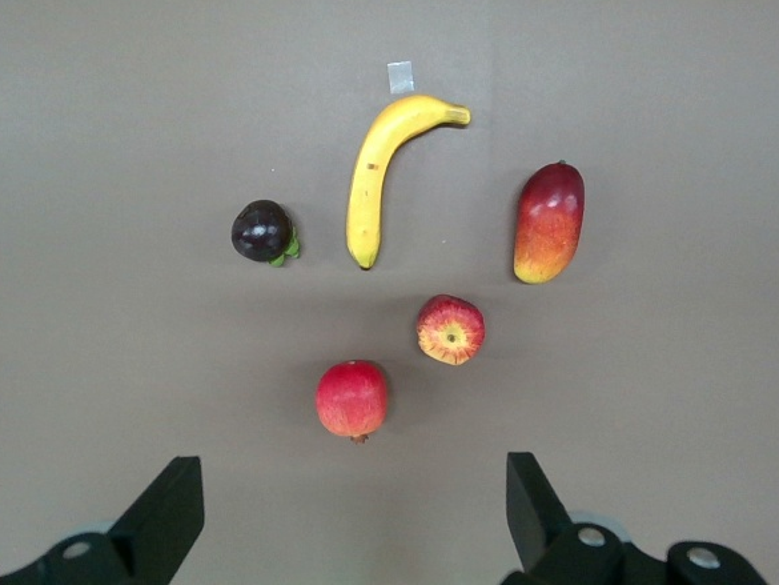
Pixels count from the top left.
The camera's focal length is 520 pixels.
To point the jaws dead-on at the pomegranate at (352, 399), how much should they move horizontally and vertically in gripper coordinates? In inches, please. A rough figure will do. 1in left, 4in down.
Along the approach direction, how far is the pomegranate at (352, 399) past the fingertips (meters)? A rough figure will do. 0.35m.
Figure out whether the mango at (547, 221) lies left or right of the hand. Right.
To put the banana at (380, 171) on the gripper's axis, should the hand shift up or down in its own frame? Up.
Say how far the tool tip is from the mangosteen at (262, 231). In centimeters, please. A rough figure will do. 37cm.
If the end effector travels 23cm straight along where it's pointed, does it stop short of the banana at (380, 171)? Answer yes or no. Yes.
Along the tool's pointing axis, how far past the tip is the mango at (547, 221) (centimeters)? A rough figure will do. 33cm.
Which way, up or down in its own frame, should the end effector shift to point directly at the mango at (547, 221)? Up.
